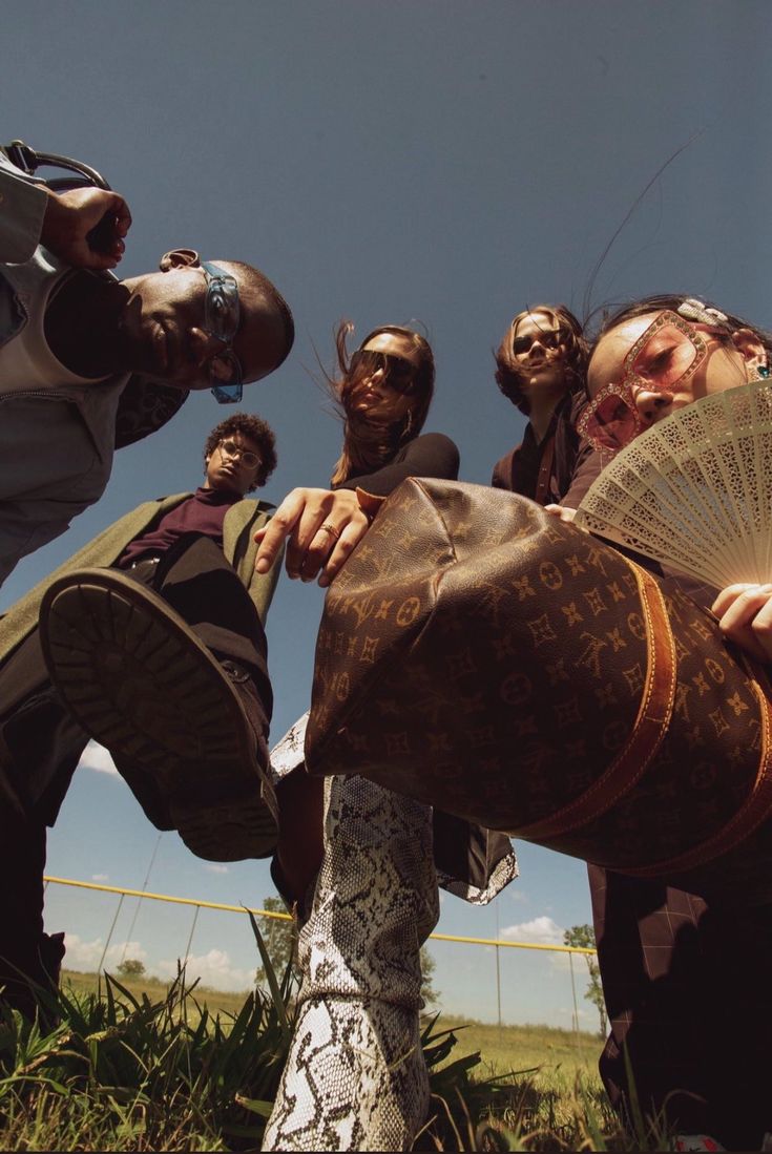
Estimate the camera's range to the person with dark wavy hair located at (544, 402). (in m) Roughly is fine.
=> 1.7 m.
